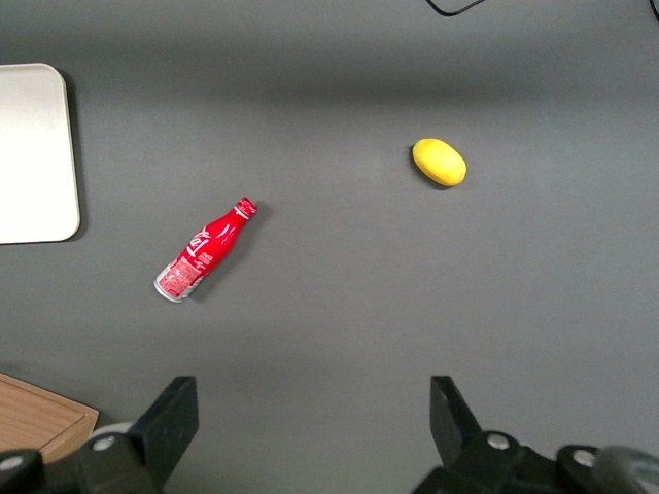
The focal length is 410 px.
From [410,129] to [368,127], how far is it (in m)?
0.059

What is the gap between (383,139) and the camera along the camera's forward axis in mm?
575

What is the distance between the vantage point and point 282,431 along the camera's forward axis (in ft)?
2.077

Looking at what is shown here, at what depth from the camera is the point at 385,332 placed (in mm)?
611

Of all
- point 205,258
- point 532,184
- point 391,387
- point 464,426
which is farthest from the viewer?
point 391,387

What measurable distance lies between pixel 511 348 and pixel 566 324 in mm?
89

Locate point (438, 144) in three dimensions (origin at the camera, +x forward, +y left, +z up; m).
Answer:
(0.541, -0.135, 0.132)

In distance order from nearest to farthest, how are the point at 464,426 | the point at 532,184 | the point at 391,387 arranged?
the point at 464,426, the point at 532,184, the point at 391,387

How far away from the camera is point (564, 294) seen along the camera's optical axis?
23.84 inches

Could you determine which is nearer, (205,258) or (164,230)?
(205,258)

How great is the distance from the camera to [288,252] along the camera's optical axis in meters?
0.593

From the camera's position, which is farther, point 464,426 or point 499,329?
point 499,329

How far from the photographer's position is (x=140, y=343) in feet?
1.993

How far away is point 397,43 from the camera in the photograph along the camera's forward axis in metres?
0.561

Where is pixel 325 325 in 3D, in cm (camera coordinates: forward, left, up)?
(60.8, 1.5, -12.2)

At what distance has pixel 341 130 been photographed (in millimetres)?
573

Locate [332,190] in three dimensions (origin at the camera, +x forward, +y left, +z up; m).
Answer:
(0.582, 0.005, 0.076)

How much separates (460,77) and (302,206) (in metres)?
0.282

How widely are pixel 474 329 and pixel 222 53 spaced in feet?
1.746

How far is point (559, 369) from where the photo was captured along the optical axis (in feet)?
2.052

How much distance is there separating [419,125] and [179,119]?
334 millimetres

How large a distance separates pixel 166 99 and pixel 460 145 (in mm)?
414

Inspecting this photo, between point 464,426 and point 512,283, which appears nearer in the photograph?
point 464,426
